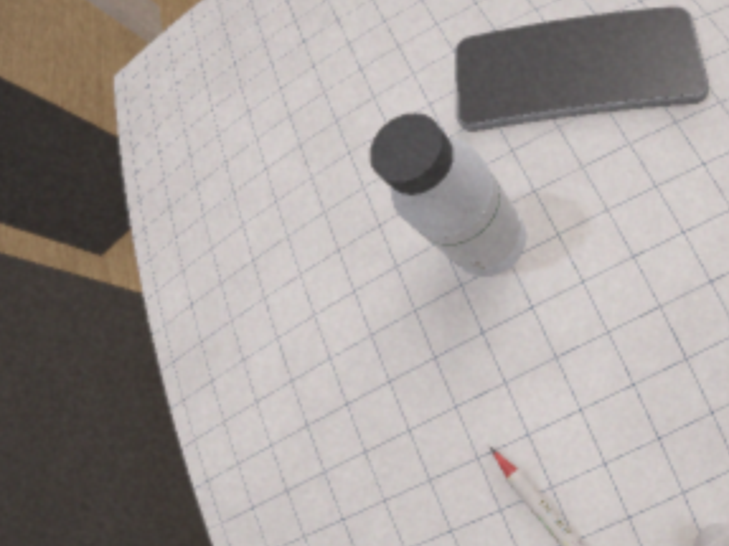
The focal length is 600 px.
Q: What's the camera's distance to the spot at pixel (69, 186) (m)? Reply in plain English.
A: I'd say 1.339m.
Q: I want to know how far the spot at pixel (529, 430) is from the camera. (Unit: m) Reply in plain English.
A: Estimated at 0.282m.
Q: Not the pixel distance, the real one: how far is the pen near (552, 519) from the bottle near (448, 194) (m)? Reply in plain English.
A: The distance is about 0.159m.
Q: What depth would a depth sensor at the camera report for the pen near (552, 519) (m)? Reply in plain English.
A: It's roughly 0.256m from the lens.
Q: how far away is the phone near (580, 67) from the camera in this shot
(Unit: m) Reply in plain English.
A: It's about 0.316m away.
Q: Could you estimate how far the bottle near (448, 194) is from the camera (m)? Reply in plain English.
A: The camera is 0.236m from the bottle near (448, 194).
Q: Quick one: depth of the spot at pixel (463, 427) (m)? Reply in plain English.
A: Its depth is about 0.299m.
